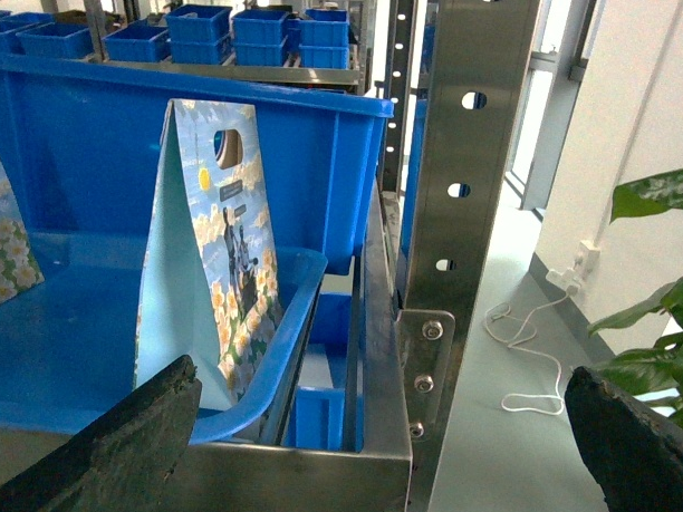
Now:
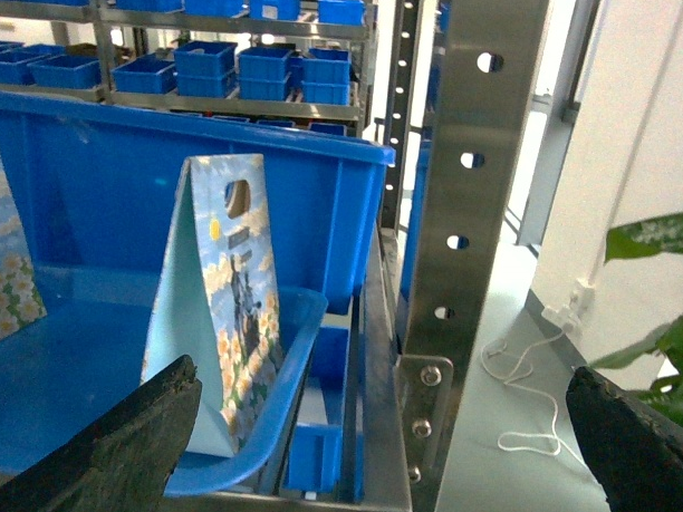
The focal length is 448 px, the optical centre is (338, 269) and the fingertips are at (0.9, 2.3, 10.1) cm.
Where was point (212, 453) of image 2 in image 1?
[211, 407]
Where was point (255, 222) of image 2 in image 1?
[248, 176]
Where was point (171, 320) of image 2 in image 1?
[162, 273]
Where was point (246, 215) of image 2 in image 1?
[238, 168]
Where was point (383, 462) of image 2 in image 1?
[383, 412]
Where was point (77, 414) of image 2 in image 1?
[78, 374]
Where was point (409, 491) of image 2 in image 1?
[409, 441]
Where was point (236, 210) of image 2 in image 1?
[227, 161]
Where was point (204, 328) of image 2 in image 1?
[198, 281]
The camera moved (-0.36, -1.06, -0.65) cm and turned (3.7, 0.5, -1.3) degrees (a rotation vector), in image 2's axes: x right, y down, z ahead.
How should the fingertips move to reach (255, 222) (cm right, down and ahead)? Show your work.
Same point in image 1: (248, 176)
Lens distortion: small
Corrected for the turn = (248, 176) rotated by (-3.7, -0.5, 1.3) degrees = (247, 204)
Disparity in y = 204 − 222 = -18 px
Pixels from centre = 204 − 269 = -65 px
Depth = (focal length × move down − pixels from centre × move ahead) / disparity = (448 × (-1.06) − (-65) × (-0.65)) / (-18) = (-474.88 − 42.25) / (-18) = -517.13 / (-18) = 28.7 cm
Right of the camera = (x − centre x) × depth / focal length = (255 − 338) × 28.7 / 448 = -5.3 cm
Down from the camera = (y − centre y) × depth / focal length = (222 − 269) × 28.7 / 448 = -3.0 cm
From the fingertips = (right, down, depth) − fingertips = (-5.3, -3.0, 28.7) − (0.9, 2.3, 10.1) = (-6.2, -5.3, 18.6) cm
Is that point where the fingertips would close? no
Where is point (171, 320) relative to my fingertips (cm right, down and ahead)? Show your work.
Same point in image 1: (162, 273)
Lens distortion: small
Corrected for the turn = (162, 273) rotated by (-3.7, -0.5, 1.3) degrees = (157, 298)
Disparity in y = 298 − 320 = -22 px
Pixels from centre = 298 − 269 = 29 px
Depth = (focal length × move down − pixels from centre × move ahead) / disparity = (448 × (-1.06) − 29 × (-0.65)) / (-22) = (-474.88 − (-18.85)) / (-22) = -456.03 / (-22) = 20.7 cm
Right of the camera = (x − centre x) × depth / focal length = (171 − 338) × 20.7 / 448 = -7.7 cm
Down from the camera = (y − centre y) × depth / focal length = (320 − 269) × 20.7 / 448 = 2.4 cm
From the fingertips = (right, down, depth) − fingertips = (-7.7, 2.4, 20.7) − (0.9, 2.3, 10.1) = (-8.6, 0.1, 10.6) cm
Is that point where the fingertips would close? no
